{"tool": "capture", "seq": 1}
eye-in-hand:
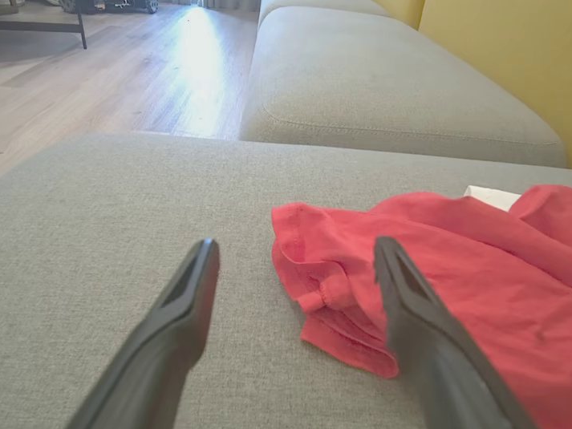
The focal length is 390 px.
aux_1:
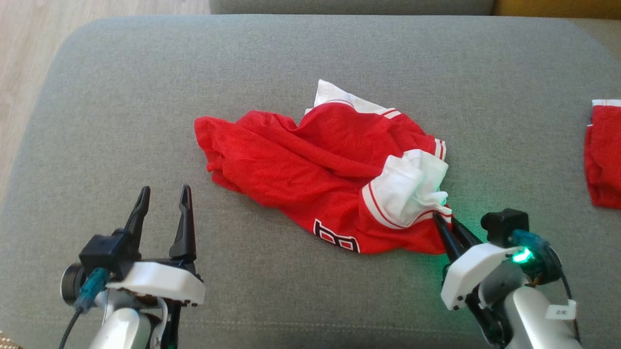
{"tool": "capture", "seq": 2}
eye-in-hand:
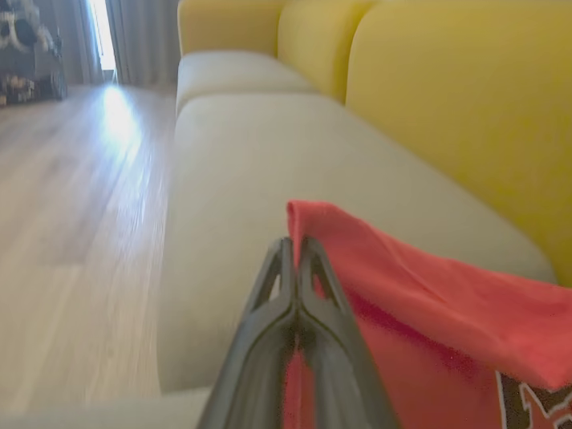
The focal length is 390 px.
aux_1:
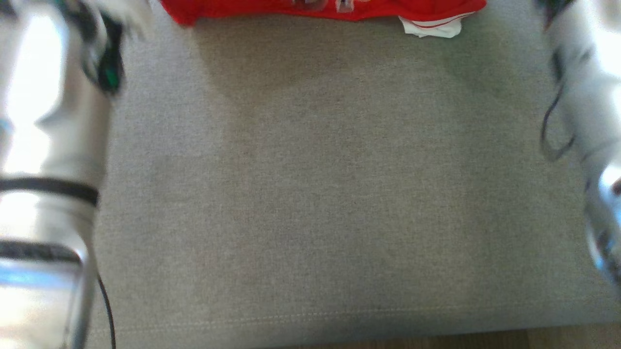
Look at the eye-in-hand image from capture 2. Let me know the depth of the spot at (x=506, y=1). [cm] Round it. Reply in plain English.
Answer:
Relative to the camera, the spot at (x=506, y=1) sits at a depth of 77cm.
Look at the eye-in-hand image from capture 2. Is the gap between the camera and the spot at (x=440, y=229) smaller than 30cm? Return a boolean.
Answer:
false
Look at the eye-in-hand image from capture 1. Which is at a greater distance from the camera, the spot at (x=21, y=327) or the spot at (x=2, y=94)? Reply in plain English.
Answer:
Comparing the spot at (x=21, y=327) with the spot at (x=2, y=94), the object at greater depth is the spot at (x=2, y=94).
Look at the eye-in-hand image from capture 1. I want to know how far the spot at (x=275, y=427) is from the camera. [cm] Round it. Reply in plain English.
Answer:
The distance from the camera to the spot at (x=275, y=427) comes out to 19cm.
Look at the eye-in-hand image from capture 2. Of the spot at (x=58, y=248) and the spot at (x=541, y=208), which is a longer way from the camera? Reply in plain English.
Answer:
Of the spot at (x=58, y=248) and the spot at (x=541, y=208), the one farther from the camera is the spot at (x=58, y=248).
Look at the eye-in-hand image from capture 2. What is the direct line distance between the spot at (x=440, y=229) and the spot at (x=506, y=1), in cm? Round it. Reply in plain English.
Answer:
The distance from the spot at (x=440, y=229) to the spot at (x=506, y=1) is 54cm.
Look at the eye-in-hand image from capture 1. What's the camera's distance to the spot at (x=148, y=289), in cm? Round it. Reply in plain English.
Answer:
The picture puts the spot at (x=148, y=289) at a depth of 25cm.
